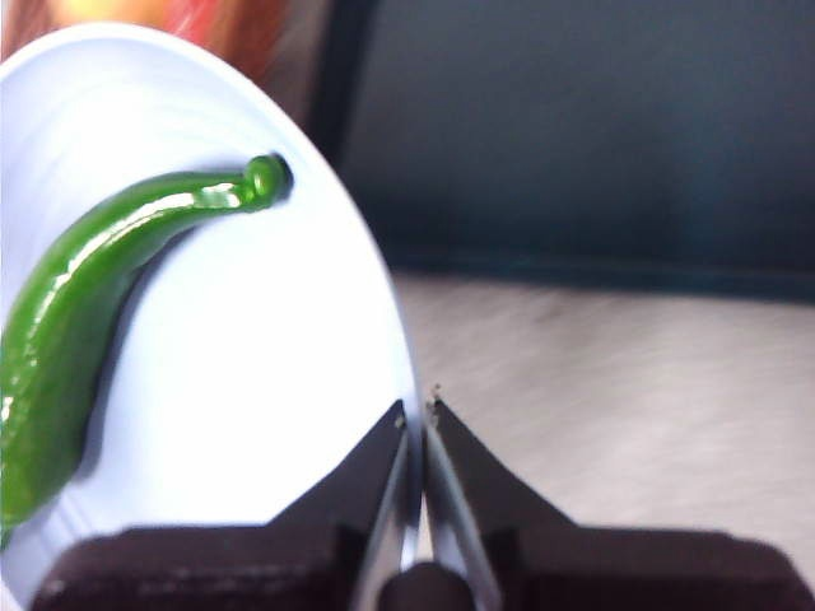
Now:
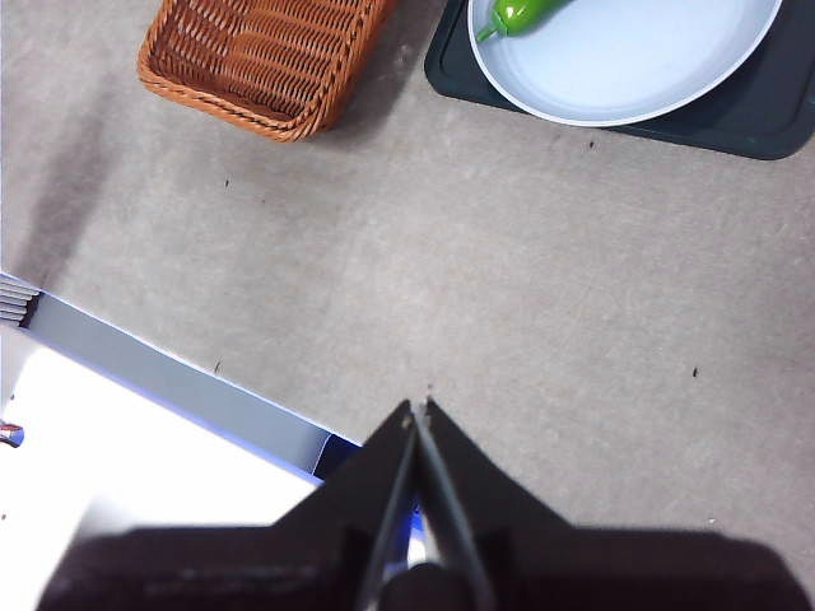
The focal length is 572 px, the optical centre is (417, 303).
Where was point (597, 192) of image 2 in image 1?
[575, 396]
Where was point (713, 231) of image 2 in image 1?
[790, 448]
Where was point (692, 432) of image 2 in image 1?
out of view
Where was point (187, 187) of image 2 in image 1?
hidden
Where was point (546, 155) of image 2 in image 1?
[484, 342]
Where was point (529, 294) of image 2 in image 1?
hidden
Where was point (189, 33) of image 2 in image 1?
out of view
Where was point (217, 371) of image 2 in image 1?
out of view
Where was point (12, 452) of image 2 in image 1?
out of view
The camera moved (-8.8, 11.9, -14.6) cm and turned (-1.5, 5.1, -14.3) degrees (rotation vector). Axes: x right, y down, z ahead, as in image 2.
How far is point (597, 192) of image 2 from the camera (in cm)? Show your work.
In image 1: (575, 396)
Lens distortion: small
Without the rotation = (575, 396) rotated by (1.5, -5.1, 14.3) degrees = (496, 408)
Disparity in y = 408 - 192 = 216 px
Pixels from centre = 408 - 303 = 105 px
Depth = (focal length * move down - pixels from centre * move ahead) / disparity = (572 * 11.9 - 105 * (-14.6)) / 216 = (6806.8 - (-1533)) / 216 = 8339.8 / 216 = 38.6 cm
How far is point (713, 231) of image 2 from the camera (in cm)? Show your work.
In image 1: (790, 448)
Lens distortion: small
Without the rotation = (790, 448) rotated by (1.5, -5.1, 14.3) degrees = (677, 502)
Disparity in y = 502 - 231 = 271 px
Pixels from centre = 502 - 303 = 199 px
Depth = (focal length * move down - pixels from centre * move ahead) / disparity = (572 * 11.9 - 199 * (-14.6)) / 271 = (6806.8 - (-2905.4)) / 271 = 9712.2 / 271 = 35.8 cm
